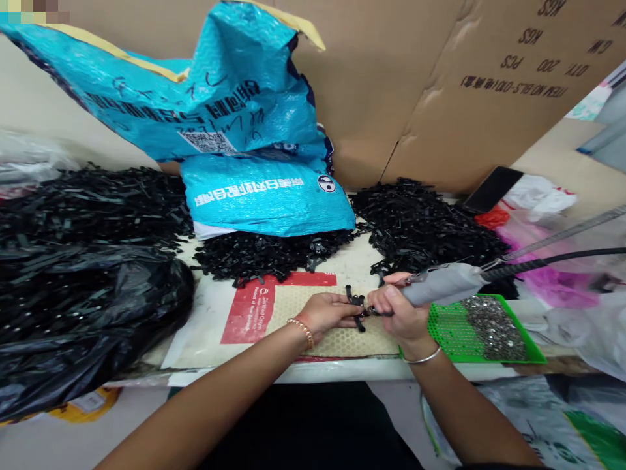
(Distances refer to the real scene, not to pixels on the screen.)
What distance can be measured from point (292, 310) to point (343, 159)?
51.1 centimetres

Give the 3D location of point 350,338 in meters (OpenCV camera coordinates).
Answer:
(0.065, 0.235, 0.351)

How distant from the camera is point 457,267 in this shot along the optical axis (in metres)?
0.20

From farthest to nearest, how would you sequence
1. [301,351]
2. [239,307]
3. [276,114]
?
[239,307] > [276,114] > [301,351]

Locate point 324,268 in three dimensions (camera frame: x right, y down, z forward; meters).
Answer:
(0.027, 0.103, 0.475)

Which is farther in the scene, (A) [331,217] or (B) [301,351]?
(A) [331,217]

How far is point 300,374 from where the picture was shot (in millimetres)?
324

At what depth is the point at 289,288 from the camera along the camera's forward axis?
41.8cm

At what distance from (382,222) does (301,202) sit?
275mm

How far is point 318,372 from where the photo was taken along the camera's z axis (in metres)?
0.33

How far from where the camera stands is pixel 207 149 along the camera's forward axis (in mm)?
357

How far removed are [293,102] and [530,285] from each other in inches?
26.20

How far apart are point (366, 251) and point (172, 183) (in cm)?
56.1

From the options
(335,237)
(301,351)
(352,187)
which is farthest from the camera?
(352,187)

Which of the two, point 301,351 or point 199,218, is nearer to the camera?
point 301,351

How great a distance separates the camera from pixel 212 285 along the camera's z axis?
1.425ft

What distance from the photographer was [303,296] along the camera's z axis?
1.331 feet

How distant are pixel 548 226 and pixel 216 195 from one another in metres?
0.77

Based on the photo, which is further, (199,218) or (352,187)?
(352,187)

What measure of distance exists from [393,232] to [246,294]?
15.78 inches

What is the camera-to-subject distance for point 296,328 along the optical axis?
0.942 feet

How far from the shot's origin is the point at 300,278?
1.494 ft

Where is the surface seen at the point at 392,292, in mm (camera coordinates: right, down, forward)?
(101, 97, 255)
